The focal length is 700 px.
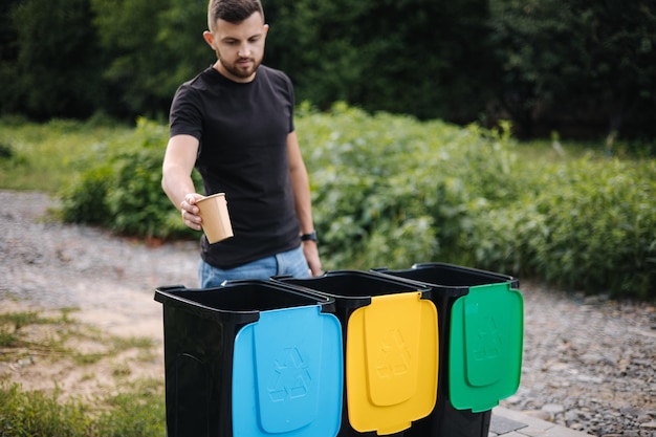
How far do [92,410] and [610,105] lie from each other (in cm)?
1395

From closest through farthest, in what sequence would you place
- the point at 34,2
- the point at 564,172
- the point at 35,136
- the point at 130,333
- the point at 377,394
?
1. the point at 377,394
2. the point at 130,333
3. the point at 564,172
4. the point at 35,136
5. the point at 34,2

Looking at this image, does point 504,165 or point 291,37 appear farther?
point 291,37

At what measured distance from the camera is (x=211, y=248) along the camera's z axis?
2.82 meters

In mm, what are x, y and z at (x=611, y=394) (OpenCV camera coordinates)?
(1498, 930, 3705)

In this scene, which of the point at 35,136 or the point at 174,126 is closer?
the point at 174,126

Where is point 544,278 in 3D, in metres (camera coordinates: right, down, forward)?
(1.77, 0.49, 5.73)

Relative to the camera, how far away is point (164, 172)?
2.50 m

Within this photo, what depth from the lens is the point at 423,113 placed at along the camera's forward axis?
60.0ft

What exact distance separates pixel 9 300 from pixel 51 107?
839 inches

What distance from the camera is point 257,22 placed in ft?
8.58

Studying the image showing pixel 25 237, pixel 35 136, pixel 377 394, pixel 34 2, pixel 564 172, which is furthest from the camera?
pixel 34 2

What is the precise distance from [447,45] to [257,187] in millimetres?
17210

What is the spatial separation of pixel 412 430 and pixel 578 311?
289 cm

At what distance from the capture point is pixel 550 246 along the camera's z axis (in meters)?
5.38

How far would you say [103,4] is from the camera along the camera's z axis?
22.4m

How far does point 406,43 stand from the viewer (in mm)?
18750

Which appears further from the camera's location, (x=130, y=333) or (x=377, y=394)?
(x=130, y=333)

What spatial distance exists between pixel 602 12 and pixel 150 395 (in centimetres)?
1080

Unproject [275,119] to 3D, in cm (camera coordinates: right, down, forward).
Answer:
(-21, -39, 281)

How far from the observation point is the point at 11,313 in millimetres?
4762

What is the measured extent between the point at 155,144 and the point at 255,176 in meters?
5.95

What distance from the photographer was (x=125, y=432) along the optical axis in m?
3.00
